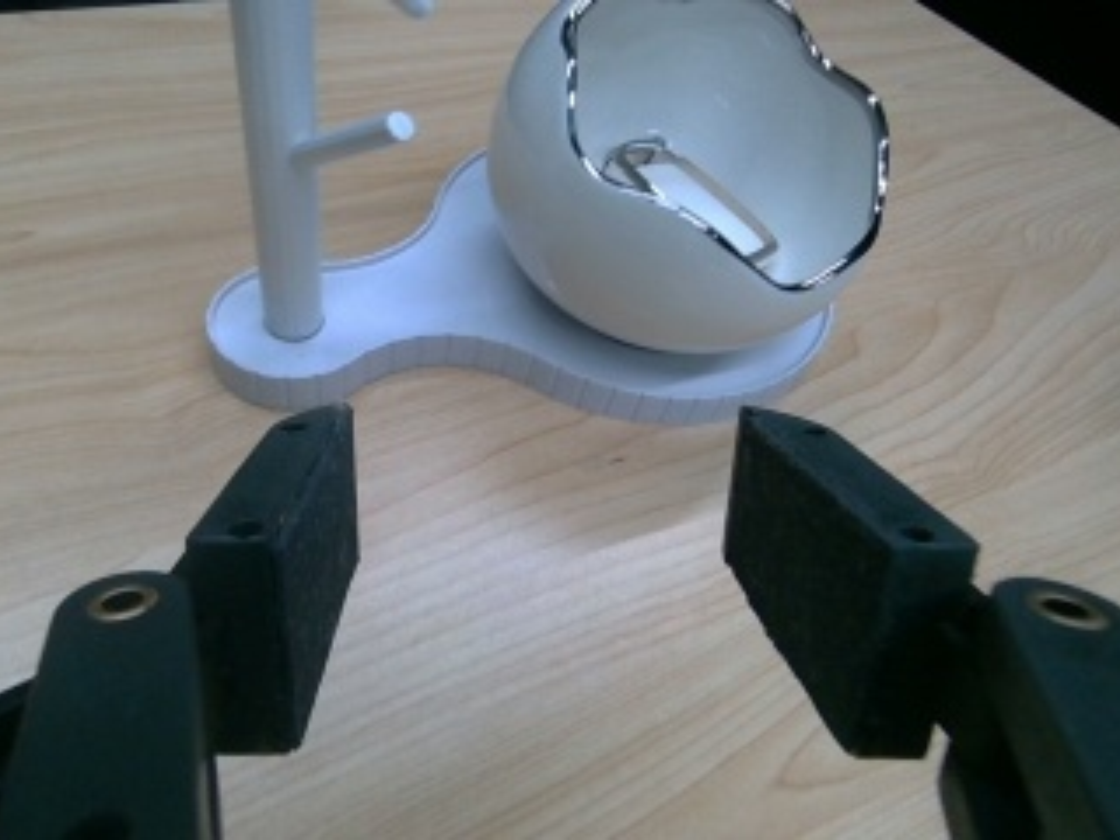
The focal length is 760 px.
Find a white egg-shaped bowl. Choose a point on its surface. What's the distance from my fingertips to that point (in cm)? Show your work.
Where the fingertips would meet: at (541, 463), depth ≈ 11.2 cm
White egg-shaped bowl: at (691, 141), depth ≈ 29.7 cm
Ahead = object depth - fingertip depth = 29.7 - 11.2 = 18.5 cm
Right of the fingertips ≈ 7.7 cm
Down from the fingertips ≈ -11.6 cm
Total distance = sqrt(ahead^2 + right^2 + down^2) = sqrt(18.5^2 + 7.7^2 + (-11.6)^2) = 23.2 cm
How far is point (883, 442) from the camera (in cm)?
28.4
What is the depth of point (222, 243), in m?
0.301
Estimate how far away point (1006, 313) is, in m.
0.345
